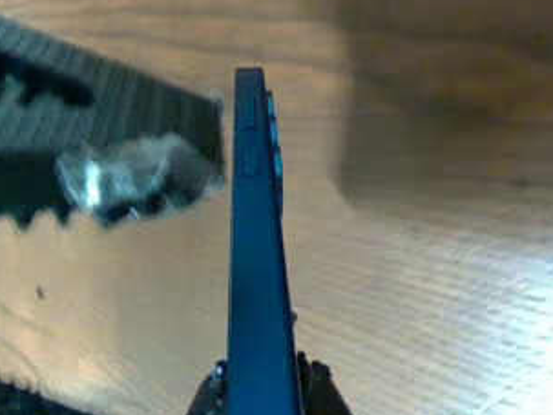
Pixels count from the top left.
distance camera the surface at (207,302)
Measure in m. 0.285 m
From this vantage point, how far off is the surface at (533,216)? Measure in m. 0.158 m
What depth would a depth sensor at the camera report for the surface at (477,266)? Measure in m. 0.173 m
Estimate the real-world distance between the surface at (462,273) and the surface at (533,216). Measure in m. 0.029 m
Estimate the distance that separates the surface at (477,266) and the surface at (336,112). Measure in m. 0.068 m
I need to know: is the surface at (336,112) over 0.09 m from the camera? Yep
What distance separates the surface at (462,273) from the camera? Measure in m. 0.177 m
